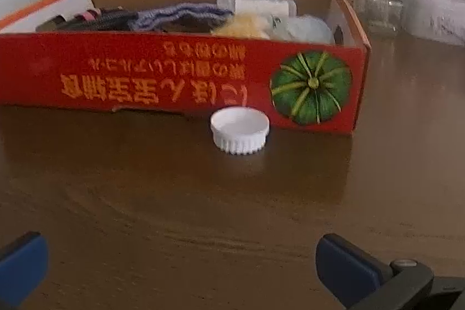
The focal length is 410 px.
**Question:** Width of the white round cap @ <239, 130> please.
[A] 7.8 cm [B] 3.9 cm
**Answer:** B

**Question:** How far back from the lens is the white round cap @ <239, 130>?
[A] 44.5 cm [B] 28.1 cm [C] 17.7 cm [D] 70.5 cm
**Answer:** B

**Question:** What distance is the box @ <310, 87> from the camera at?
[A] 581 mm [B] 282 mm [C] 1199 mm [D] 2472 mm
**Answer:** B

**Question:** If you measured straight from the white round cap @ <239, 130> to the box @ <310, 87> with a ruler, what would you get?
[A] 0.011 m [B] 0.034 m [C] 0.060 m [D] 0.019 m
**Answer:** C

